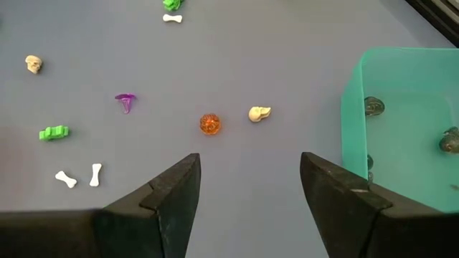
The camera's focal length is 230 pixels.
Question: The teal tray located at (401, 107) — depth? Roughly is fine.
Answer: 10 inches.

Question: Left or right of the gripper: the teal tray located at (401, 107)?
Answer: Right.

